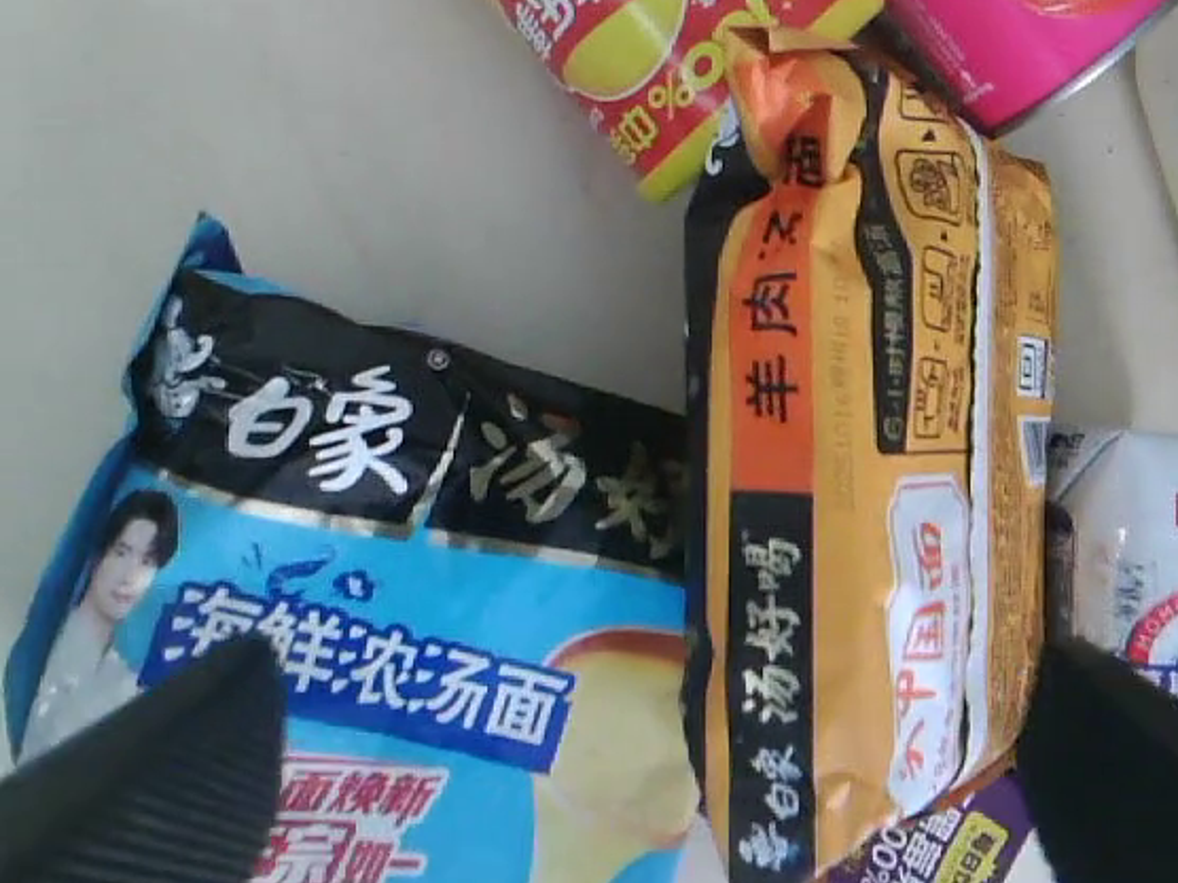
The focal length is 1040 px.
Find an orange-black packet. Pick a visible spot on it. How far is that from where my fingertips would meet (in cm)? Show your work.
Where the fingertips would meet: pixel (669, 706), depth: about 12.0 cm
Orange-black packet: pixel (869, 452), depth: about 18.5 cm
Forward = object depth - fingertip depth = 18.5 - 12.0 = 6.5 cm
Right of the fingertips: about 3.5 cm
Down from the fingertips: about -2.8 cm
Total distance = sqrt(forward^2 + right^2 + down^2) = sqrt(6.5^2 + 3.5^2 + (-2.8)^2) = 7.9 cm
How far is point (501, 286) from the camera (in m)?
0.268
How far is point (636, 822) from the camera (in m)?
0.229
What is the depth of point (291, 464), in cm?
21.1
